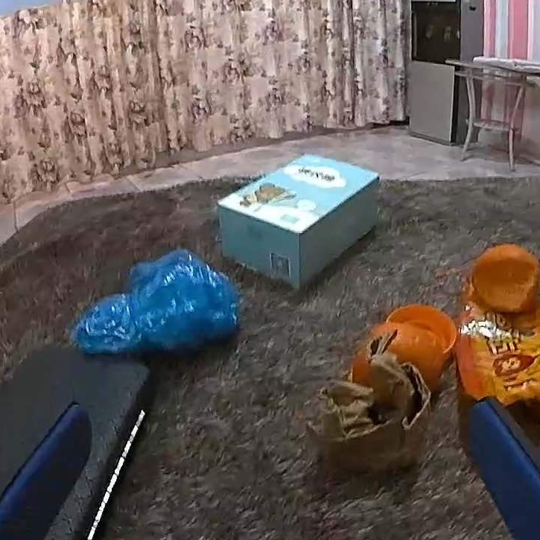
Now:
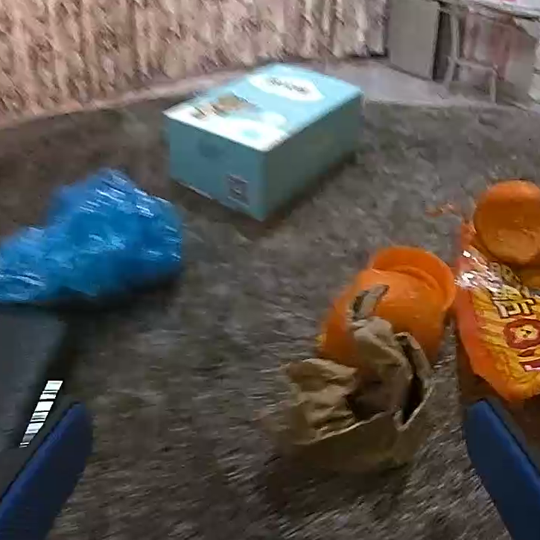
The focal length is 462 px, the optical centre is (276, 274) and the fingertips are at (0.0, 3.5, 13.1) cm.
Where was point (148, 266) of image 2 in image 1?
[215, 324]
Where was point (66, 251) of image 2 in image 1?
[147, 312]
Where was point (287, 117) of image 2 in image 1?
[317, 202]
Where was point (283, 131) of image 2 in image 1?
[314, 214]
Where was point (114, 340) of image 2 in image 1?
[187, 382]
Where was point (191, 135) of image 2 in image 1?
[239, 220]
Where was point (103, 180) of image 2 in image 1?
[178, 258]
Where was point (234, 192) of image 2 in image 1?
[276, 266]
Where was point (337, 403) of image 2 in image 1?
[361, 412]
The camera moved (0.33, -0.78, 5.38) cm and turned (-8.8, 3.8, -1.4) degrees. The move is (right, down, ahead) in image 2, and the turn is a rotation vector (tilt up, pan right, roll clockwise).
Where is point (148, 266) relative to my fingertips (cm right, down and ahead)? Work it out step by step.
Same point in image 1: (215, 324)
Lens distortion: too large to triangulate
Estimated depth ≈ 18.4 cm
Right of the camera = (x − centre x) × depth ÷ focal length = (148 − 276) × 18.4 ÷ 462 = -5.1 cm
Down from the camera = (y − centre y) × depth ÷ focal length = (266 − 274) × 18.4 ÷ 462 = -0.3 cm
From the fingertips = (right, down, depth) − fingertips = (-5.1, -0.3, 18.4) − (0.0, 3.5, 13.1) = (-5.1, -3.8, 5.3) cm
Between the fingers? no
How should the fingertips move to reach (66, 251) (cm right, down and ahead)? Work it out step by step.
Same point in image 1: (147, 312)
Lens distortion: too large to triangulate
Estimated depth ≈ 16.5 cm
Right of the camera ≈ -8.1 cm
Down from the camera ≈ -0.9 cm
From the fingertips = (right, down, depth) − fingertips = (-8.1, -0.9, 16.5) − (0.0, 3.5, 13.1) = (-8.1, -4.4, 3.4) cm
Between the fingers? no
